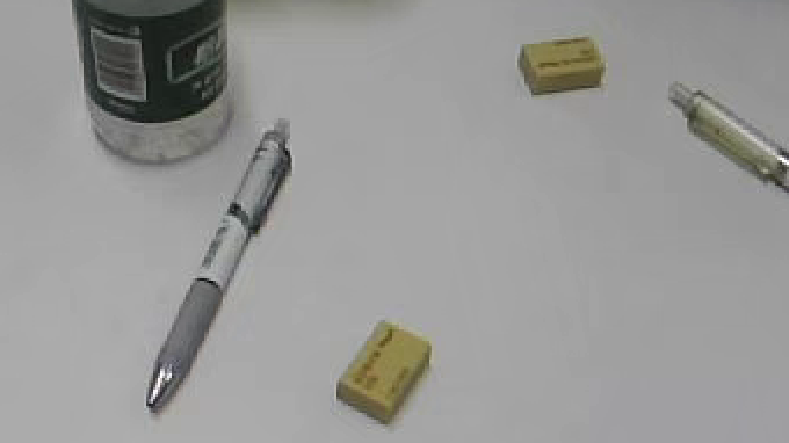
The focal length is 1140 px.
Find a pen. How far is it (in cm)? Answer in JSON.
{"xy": [718, 126], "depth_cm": 48.3}
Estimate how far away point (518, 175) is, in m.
0.47
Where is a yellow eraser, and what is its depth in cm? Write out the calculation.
Location: (393, 358)
Opposite edges: (359, 409), (409, 334)
Size in pixels = sqrt((409 - 359)^2 + (409 - 334)^2) = 90 px
Real size ≈ 3.3 cm
Depth = focal length * real size / size in pixels = 1140 * 3.3 / 90 = 41.8 cm
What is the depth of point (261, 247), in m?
0.45
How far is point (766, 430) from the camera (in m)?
0.40
